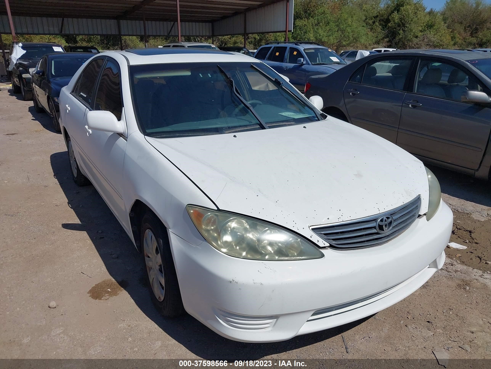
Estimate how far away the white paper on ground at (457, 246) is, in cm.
368.0
